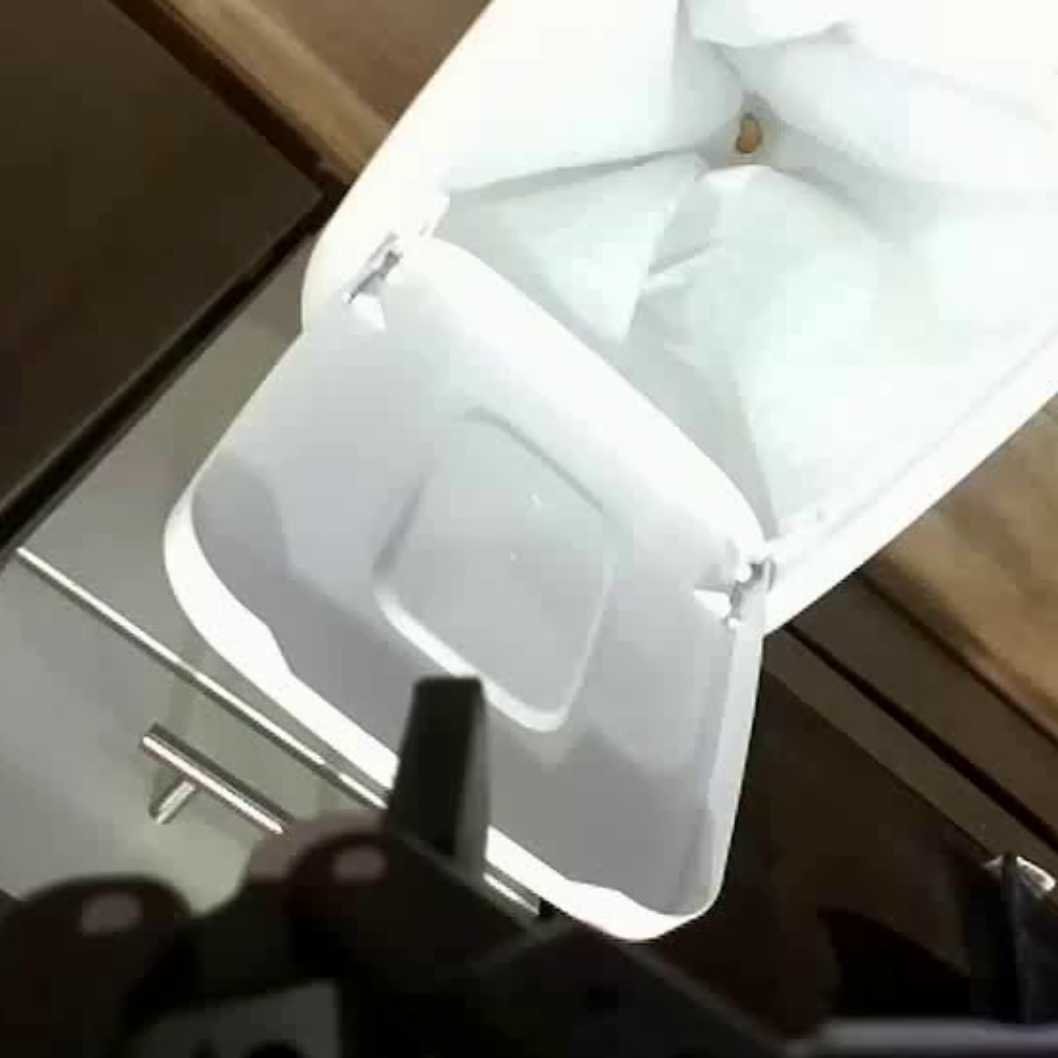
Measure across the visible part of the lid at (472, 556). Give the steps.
Physical size ≈ 27.0 cm
Edge pixels: (259, 390), (741, 765)
Size in pixels = √((741 - 259)² + (765 - 390)²) = 611 px
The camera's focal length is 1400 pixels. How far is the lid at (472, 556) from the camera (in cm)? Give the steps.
Distance = focal length × physical size / size in pixels = 1400 × 27.0 / 611 = 61.9 cm
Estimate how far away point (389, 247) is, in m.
0.663
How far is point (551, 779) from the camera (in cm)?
57.4
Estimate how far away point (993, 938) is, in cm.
81.8
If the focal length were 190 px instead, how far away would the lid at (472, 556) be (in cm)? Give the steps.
Distance = focal length × physical size / size in pixels = 190 × 27.0 / 611 = 8.4 cm
